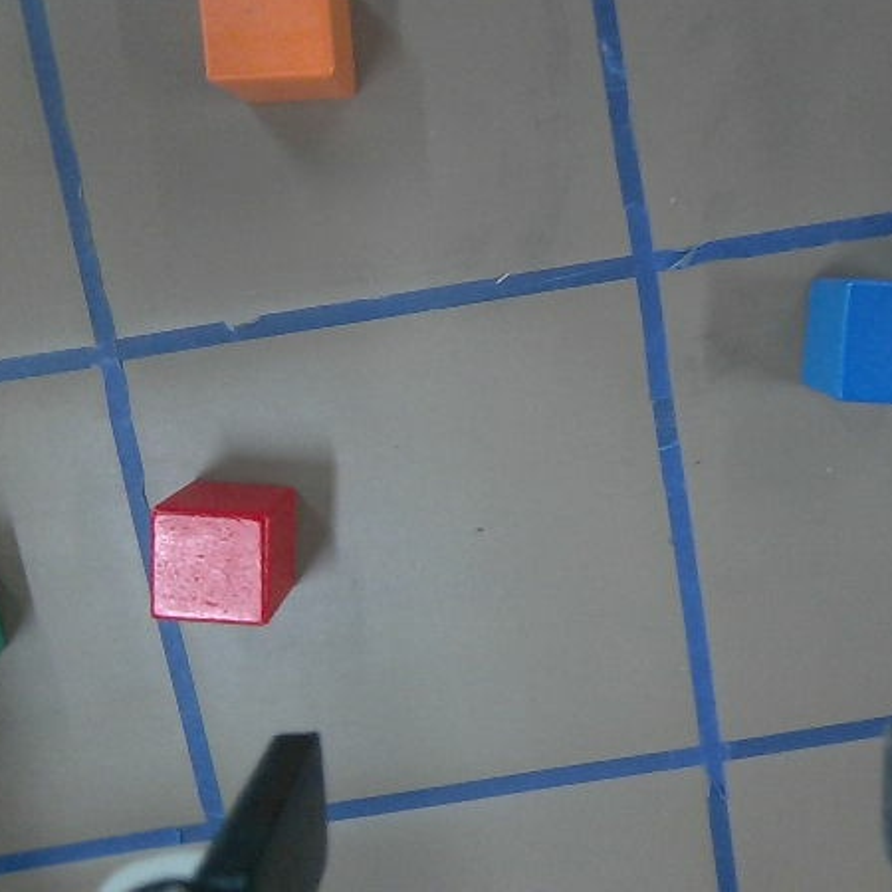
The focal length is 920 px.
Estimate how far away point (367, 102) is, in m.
0.399
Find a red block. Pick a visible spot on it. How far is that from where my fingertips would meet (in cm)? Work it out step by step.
Where the fingertips would meet: pixel (597, 748), depth ≈ 16.0 cm
Red block: pixel (223, 536), depth ≈ 37.7 cm
Forward = object depth - fingertip depth = 37.7 - 16.0 = 21.7 cm
Right of the fingertips ≈ -13.7 cm
Down from the fingertips ≈ -0.9 cm
Straight-line distance = sqrt(forward^2 + right^2 + down^2) = sqrt(21.7^2 + (-13.7)^2 + (-0.9)^2) = 25.7 cm
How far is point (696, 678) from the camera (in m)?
0.442
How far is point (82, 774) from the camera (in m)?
0.447
